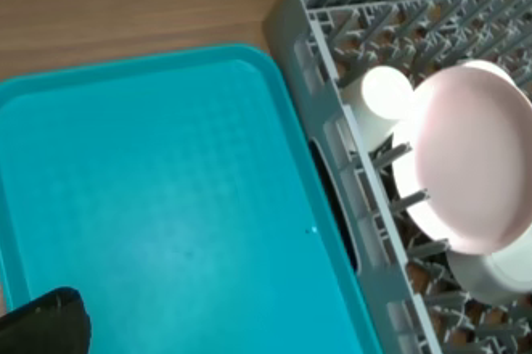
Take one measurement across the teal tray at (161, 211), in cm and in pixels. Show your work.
True span ≈ 30.5 cm
Opposite edges: (2, 283), (333, 220)
Apparent span = sqrt((333 - 2)^2 + (283 - 220)^2) = 337 px
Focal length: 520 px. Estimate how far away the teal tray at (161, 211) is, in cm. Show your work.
Distance from the camera = focal length * true span / apparent span = 520 * 30.5 / 337 = 47.1 cm
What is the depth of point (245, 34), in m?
0.617
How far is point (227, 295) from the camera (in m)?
0.507
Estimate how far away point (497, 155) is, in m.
0.513
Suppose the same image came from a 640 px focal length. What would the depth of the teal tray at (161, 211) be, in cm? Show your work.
Distance from the camera = focal length * true span / apparent span = 640 * 30.5 / 337 = 57.9 cm
